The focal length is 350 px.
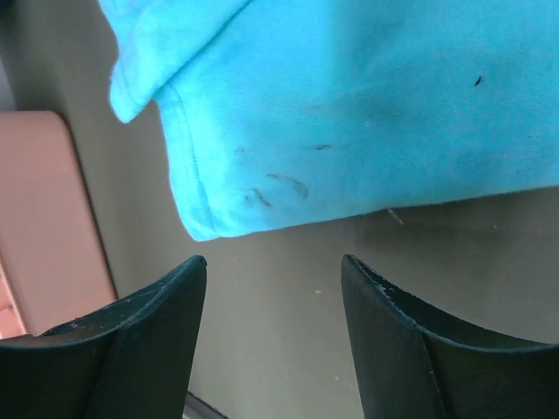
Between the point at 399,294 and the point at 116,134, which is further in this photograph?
the point at 116,134

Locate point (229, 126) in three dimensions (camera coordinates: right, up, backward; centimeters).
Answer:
(-2.5, 4.2, -17.8)

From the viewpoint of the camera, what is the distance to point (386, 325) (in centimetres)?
8.8

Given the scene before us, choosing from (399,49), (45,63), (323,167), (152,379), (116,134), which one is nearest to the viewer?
(152,379)

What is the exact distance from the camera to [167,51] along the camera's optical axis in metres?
0.171

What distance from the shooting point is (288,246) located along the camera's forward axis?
0.183m

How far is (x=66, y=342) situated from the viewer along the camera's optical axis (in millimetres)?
59

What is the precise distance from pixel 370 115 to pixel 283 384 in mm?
176

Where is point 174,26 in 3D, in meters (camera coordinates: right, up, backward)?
(-0.050, 0.086, -0.165)

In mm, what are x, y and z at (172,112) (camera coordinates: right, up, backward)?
(-61, 56, -202)

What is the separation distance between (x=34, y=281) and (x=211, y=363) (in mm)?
170

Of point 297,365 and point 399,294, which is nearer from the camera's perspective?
point 399,294

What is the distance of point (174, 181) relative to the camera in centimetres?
20.9

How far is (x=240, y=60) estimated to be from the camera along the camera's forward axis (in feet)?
0.532

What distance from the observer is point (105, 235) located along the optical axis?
34.1cm

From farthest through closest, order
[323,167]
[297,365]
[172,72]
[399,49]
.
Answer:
[297,365]
[172,72]
[323,167]
[399,49]

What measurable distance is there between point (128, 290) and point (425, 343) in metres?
0.334

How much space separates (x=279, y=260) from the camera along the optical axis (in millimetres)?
190

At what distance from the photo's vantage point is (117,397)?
6.7 cm

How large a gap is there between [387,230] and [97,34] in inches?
9.41

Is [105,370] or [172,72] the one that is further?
[172,72]

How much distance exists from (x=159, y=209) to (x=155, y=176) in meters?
0.025

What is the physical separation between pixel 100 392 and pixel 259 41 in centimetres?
14.1
